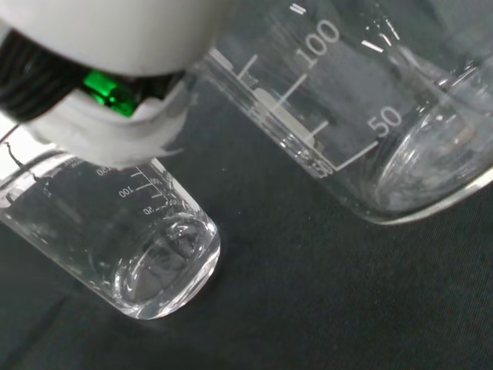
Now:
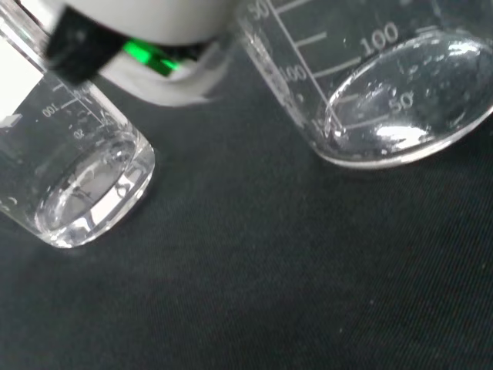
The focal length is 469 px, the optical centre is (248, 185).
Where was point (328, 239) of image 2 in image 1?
[406, 349]
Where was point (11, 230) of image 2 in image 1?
[78, 291]
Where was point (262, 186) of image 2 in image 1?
[333, 284]
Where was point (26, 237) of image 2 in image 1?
[96, 302]
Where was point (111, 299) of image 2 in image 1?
out of view
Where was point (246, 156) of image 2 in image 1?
[312, 249]
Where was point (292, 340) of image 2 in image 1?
out of view
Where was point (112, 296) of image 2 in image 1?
out of view
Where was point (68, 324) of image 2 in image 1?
out of view
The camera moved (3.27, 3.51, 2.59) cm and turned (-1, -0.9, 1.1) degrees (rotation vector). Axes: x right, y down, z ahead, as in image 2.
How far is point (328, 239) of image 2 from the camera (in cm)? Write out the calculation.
Match in image 1: (406, 349)
Lens distortion: small
Corrected for the turn = (406, 349) rotated by (1, 0.9, -1.1) degrees = (416, 338)
Shift in y = 338 - 239 = 99 px
Pixels from centre = 338 - 185 = 153 px
Depth = (focal length * move down - pixels from centre * move ahead) / shift = (469 * 3.51 - 153 * 2.59) / 99 = (1646.19 - 396.27) / 99 = 1249.92 / 99 = 12.6 cm
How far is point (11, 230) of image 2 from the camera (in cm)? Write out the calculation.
Match in image 1: (78, 291)
Lens distortion: small
Corrected for the turn = (78, 291) rotated by (1, 0.9, -1.1) degrees = (89, 285)
Shift in x = 89 - 11 = 78 px
Pixels from centre = 89 - 248 = -159 px
Depth = (focal length * move right - pixels from centre * move ahead) / shift = (469 * 3.27 - (-159) * 2.59) / 78 = (1533.63 - (-411.81)) / 78 = 1945.44 / 78 = 24.9 cm
